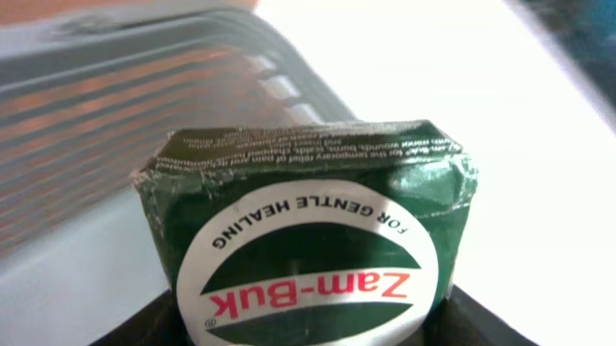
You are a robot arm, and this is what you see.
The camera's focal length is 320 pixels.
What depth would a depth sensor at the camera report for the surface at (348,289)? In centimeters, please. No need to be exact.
Along the camera's viewing axis, the surface at (348,289) is 7 cm out.
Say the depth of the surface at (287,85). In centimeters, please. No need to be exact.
The distance from the camera to the surface at (287,85) is 31 cm.
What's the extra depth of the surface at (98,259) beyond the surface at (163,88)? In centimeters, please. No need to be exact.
The surface at (98,259) is farther from the camera than the surface at (163,88) by 7 cm.
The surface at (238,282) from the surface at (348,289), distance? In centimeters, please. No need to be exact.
The segment joining the surface at (238,282) and the surface at (348,289) has a length of 2 cm.
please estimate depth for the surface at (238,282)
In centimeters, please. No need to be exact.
In this image, the depth of the surface at (238,282) is roughly 7 cm.
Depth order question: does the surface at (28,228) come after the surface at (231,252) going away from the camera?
yep
